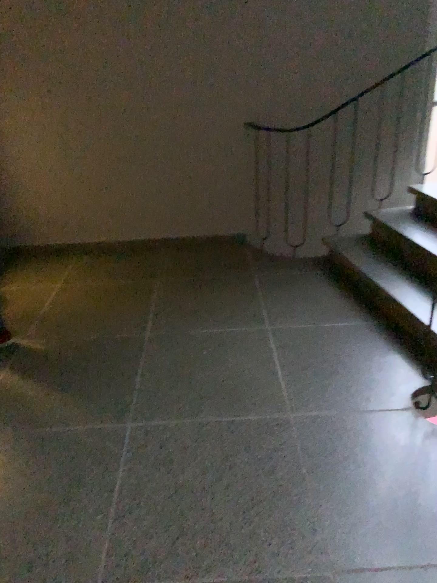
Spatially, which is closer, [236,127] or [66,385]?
[66,385]

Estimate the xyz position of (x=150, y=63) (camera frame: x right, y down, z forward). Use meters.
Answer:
(-0.47, -1.55, 3.37)

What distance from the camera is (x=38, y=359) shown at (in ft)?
8.25

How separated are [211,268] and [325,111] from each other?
4.74 ft

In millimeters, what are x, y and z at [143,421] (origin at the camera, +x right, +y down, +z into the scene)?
(-313, 574, 2035)

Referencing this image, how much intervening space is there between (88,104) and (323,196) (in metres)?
1.90

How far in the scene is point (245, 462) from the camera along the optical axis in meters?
1.80

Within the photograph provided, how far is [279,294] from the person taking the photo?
10.1 ft

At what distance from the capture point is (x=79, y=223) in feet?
12.6

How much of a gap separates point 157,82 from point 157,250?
124 cm

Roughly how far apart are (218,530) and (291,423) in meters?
0.58

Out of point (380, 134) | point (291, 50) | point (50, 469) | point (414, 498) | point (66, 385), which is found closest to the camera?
point (414, 498)

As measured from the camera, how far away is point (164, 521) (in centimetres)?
158

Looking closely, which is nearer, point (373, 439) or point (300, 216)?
point (373, 439)

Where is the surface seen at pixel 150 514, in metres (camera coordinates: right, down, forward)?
(-0.22, 0.76, 1.61)

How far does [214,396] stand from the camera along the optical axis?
2.18 metres

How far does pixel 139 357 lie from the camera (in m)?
2.49

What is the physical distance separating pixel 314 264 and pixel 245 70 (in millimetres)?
1459

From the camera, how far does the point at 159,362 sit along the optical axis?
8.02 ft

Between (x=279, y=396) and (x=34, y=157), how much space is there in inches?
103

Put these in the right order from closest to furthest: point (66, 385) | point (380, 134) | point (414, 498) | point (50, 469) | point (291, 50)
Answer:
point (414, 498), point (50, 469), point (66, 385), point (291, 50), point (380, 134)

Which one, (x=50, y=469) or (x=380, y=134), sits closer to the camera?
(x=50, y=469)

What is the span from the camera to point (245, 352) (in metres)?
2.49
